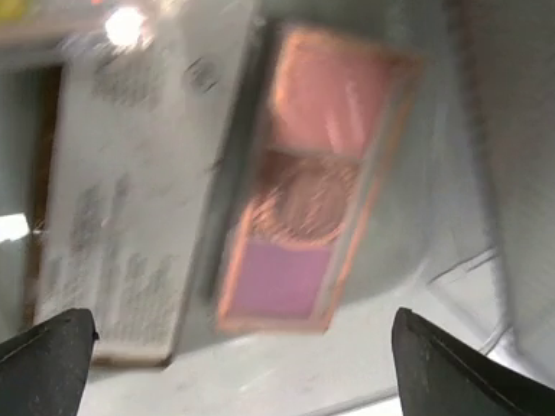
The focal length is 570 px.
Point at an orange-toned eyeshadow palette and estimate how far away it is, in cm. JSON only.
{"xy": [337, 110], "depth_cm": 17.3}
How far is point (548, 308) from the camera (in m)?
0.151
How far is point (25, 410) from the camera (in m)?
0.108
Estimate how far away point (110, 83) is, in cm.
14.6
